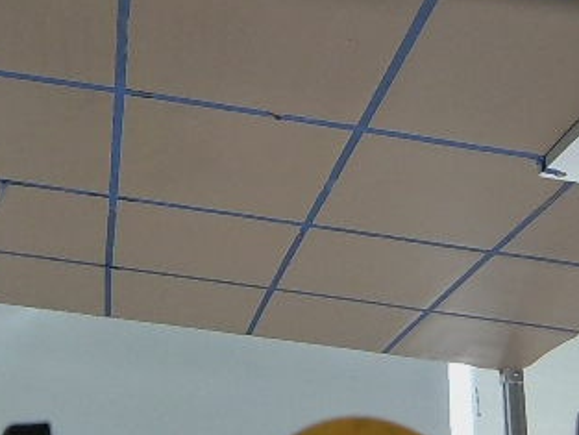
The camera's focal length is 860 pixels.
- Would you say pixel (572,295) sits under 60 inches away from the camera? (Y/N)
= Y
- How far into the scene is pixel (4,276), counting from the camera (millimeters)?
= 1309
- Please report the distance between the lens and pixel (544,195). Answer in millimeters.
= 959
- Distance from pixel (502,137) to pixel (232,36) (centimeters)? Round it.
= 30
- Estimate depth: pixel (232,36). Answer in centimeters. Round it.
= 72
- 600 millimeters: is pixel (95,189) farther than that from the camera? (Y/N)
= Y
